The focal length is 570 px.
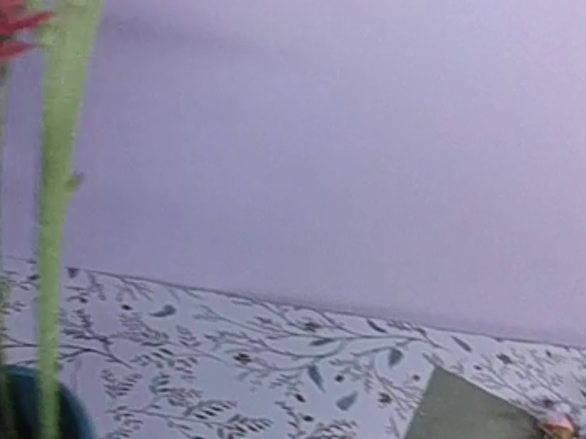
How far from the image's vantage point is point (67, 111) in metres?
0.159

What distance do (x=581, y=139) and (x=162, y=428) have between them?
1.587 ft

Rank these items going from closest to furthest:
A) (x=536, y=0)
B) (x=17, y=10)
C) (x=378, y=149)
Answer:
(x=17, y=10)
(x=536, y=0)
(x=378, y=149)

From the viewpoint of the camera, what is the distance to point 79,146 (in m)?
0.492

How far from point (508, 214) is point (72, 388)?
0.459m

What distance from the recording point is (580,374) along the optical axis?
24.82 inches

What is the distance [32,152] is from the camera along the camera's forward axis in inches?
19.27

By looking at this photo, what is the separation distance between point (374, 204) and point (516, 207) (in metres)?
0.155

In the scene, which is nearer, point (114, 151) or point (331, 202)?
point (114, 151)

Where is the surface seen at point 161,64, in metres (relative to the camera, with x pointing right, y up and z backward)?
(-0.111, 0.130, -0.459)

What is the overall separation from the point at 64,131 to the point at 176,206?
0.378m

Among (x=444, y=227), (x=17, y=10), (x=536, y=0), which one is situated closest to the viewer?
(x=17, y=10)

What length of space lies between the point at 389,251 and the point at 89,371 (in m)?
0.321

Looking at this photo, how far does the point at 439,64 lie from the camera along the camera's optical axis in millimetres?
477

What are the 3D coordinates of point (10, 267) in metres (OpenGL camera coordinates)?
(-0.290, -0.043, -0.535)

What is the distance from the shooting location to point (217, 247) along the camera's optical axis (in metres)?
0.567

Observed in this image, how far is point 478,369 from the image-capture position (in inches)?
23.37

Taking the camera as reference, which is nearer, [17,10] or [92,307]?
[17,10]

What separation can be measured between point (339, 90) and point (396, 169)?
9.9 cm

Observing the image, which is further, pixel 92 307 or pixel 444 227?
pixel 444 227

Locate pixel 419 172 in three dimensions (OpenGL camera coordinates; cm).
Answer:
(12.1, 4.6, -53.8)

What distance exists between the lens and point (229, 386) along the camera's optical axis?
19.37 inches

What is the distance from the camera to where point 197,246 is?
565mm
